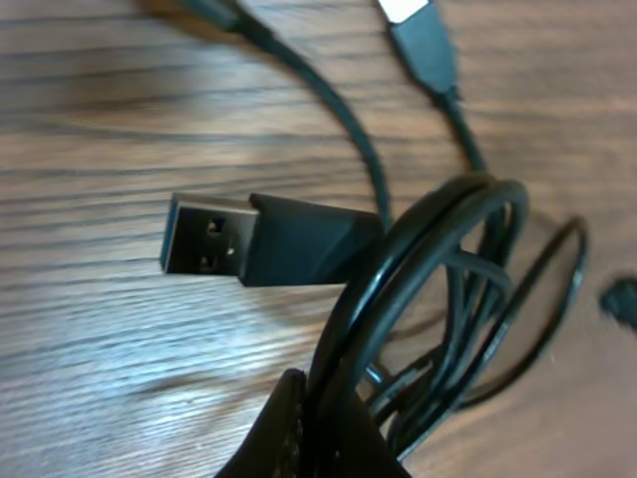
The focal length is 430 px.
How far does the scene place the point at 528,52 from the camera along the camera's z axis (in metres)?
0.17

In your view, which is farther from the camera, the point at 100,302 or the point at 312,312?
the point at 312,312

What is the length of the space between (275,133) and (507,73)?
0.10 meters

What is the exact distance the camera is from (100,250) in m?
0.14

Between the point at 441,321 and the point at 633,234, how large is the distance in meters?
0.12

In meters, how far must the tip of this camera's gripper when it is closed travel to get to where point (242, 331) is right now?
0.08

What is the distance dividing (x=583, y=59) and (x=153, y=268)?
0.19 metres

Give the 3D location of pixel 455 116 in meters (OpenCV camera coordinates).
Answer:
(0.053, -0.047, 0.164)

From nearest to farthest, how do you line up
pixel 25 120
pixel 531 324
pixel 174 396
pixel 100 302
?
pixel 25 120 < pixel 100 302 < pixel 174 396 < pixel 531 324

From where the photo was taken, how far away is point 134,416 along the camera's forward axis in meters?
0.16

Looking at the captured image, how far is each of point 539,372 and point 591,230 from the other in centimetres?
8.5

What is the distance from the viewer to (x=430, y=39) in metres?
0.15

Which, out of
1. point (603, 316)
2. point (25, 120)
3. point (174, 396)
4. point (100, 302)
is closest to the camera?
point (25, 120)

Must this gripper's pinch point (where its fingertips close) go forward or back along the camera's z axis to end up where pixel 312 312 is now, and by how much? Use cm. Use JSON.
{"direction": "forward", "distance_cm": 7.9}

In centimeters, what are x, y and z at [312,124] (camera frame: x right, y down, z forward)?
(-0.2, -3.9, 14.7)

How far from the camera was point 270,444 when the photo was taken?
6.2 cm

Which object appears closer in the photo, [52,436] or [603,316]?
[52,436]

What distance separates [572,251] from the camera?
0.711ft

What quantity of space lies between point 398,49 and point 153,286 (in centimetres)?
11.7

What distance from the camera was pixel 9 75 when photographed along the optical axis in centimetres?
11.4

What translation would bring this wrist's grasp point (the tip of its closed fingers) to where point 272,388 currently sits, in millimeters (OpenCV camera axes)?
(-19, 29, 85)

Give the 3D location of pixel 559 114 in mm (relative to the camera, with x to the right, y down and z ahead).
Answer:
(104, -53, 183)

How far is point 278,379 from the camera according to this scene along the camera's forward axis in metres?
0.18

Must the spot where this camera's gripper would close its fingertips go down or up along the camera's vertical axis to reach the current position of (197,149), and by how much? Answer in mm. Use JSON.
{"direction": "up", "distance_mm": 62}

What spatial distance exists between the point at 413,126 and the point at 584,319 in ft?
0.54

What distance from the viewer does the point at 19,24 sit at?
111 mm

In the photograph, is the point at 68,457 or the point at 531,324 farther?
the point at 531,324
